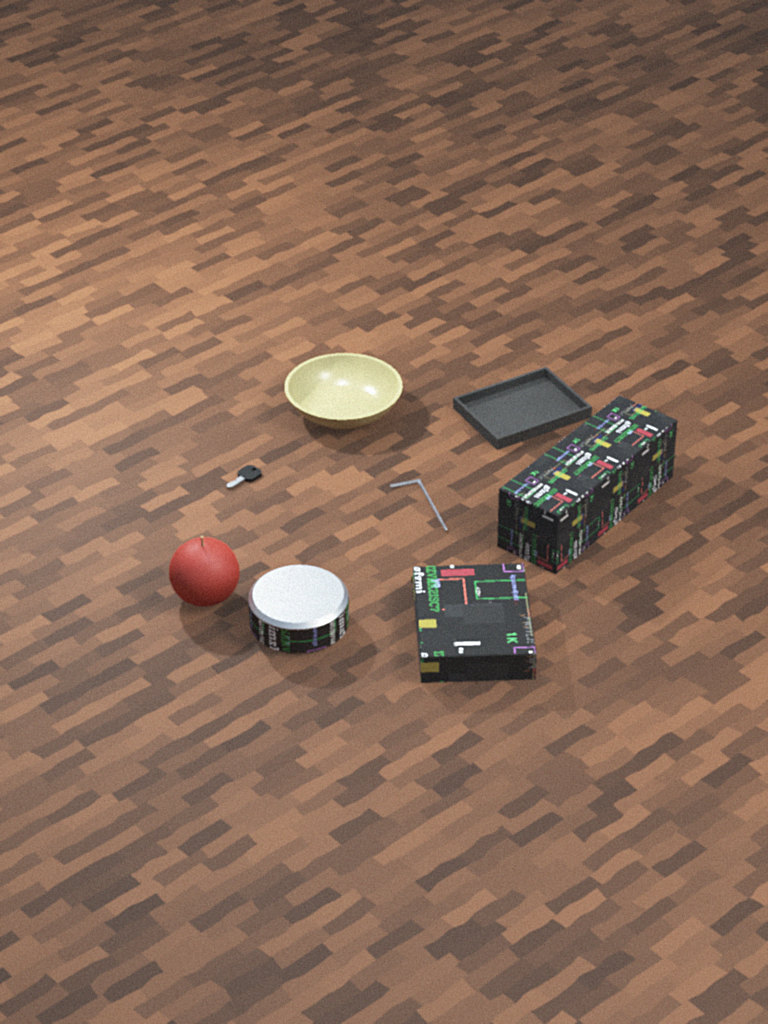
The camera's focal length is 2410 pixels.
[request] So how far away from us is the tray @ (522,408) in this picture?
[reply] 7.6 ft
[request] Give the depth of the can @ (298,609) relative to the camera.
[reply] 6.6 ft
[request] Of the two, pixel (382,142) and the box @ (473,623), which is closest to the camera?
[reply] The box @ (473,623)
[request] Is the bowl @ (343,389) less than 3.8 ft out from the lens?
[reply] No
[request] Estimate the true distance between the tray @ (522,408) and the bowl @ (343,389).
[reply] 0.6 ft
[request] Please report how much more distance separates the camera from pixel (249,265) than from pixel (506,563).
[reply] 1.3 ft
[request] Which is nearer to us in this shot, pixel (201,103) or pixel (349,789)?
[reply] Pixel (349,789)
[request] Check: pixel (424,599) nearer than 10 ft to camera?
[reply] Yes
